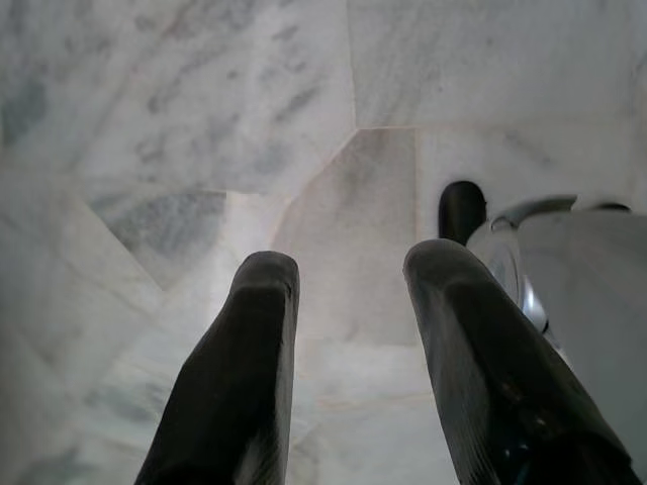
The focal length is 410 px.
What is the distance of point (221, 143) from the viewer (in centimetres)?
60.7

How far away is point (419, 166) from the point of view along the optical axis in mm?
599

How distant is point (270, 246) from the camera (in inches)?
24.80

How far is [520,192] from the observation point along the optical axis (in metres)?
0.602

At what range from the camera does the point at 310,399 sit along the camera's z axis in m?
0.675

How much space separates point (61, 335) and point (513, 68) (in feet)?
2.836

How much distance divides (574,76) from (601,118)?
7.2 cm

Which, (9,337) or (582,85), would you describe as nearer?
(582,85)

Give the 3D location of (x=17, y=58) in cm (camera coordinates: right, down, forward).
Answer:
(-46.4, -28.0, 61.4)

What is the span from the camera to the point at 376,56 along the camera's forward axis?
0.577 meters

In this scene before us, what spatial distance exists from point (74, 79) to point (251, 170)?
0.300m

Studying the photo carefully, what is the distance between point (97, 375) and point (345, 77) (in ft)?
2.193

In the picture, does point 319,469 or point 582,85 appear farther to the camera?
point 319,469

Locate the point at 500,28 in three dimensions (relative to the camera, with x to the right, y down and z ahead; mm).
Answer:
(243, -300, 567)

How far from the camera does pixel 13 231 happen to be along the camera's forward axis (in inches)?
26.96

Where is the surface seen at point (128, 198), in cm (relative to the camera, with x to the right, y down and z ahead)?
(-30.4, -7.0, 63.0)

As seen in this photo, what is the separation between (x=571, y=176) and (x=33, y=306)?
918 millimetres

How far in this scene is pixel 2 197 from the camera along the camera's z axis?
66.7 cm

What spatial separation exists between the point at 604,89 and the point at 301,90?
1.402 ft

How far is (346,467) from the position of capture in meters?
0.699

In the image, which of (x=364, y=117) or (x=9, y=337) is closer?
(x=364, y=117)
